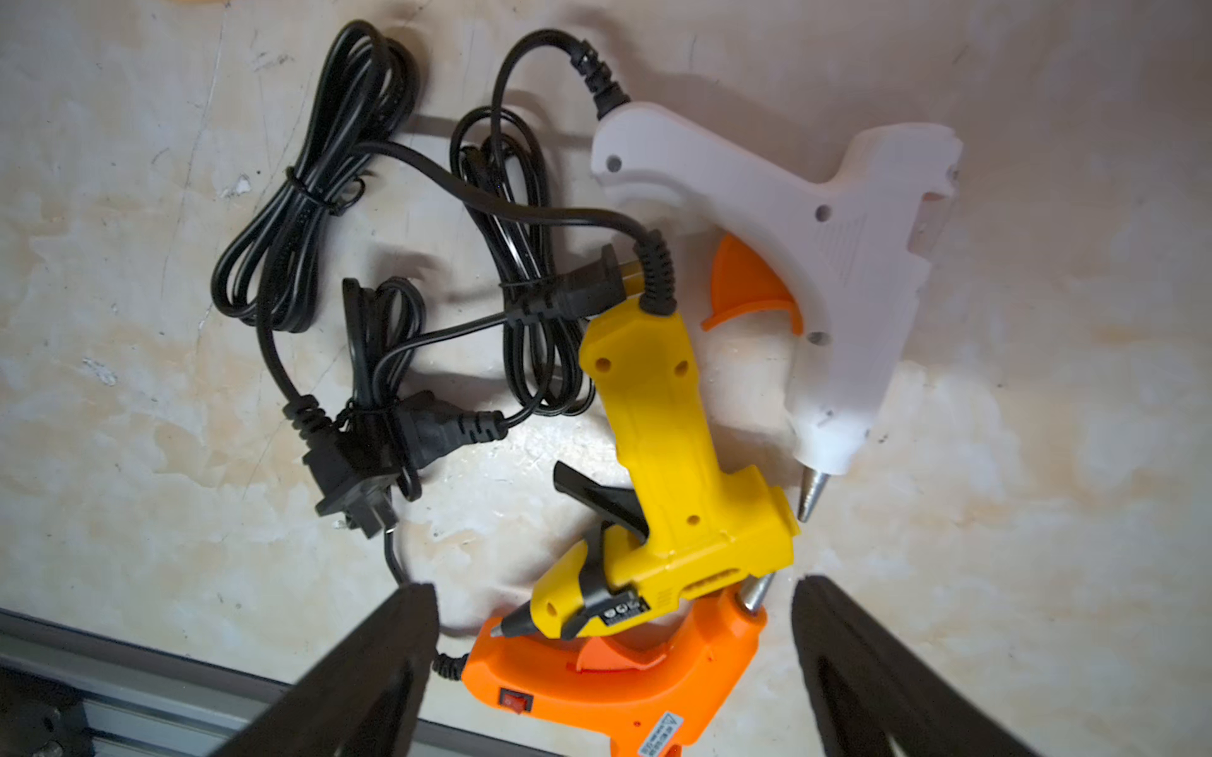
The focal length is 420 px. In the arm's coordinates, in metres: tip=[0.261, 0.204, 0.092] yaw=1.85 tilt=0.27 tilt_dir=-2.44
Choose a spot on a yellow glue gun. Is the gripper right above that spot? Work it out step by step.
Yellow glue gun: pixel (704, 527)
Where the gripper would land: (628, 493)
Gap right in the image: about 0.027 m
Gap up in the image: about -0.012 m
Image right, in the arm's axes = (cos(yaw), sin(yaw)) = (cos(1.85), sin(1.85)) = (-0.276, 0.961)
Image up, in the arm's axes = (-sin(yaw), cos(yaw)) = (-0.961, -0.276)
Move = gap right * image right + gap up * image up = 0.027 * (-0.276, 0.961) + (-0.012) * (-0.961, -0.276) = (0.004, 0.029) m
Target = tip + move = (0.261, 0.204) + (0.004, 0.029) = (0.265, 0.233) m
Distance to move = sqrt(0.004^2 + 0.029^2) = 0.029 m
Lined up (within 0.02 m)? 0.029 >= 0.02, so no
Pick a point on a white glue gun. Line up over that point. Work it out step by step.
White glue gun: pixel (831, 232)
Where the gripper would land: (628, 493)
Gap right in the image: about 0.061 m
Gap up in the image: about 0.082 m
Image right, in the arm's axes = (cos(yaw), sin(yaw)) = (cos(1.85), sin(1.85)) = (-0.276, 0.961)
Image up, in the arm's axes = (-sin(yaw), cos(yaw)) = (-0.961, -0.276)
Move = gap right * image right + gap up * image up = 0.061 * (-0.276, 0.961) + 0.082 * (-0.961, -0.276) = (-0.096, 0.036) m
Target = tip + move = (0.261, 0.204) + (-0.096, 0.036) = (0.165, 0.240) m
Distance to move = sqrt((-0.096)^2 + 0.036^2) = 0.103 m
Already lined up (within 0.02 m)? 0.103 >= 0.02, so no
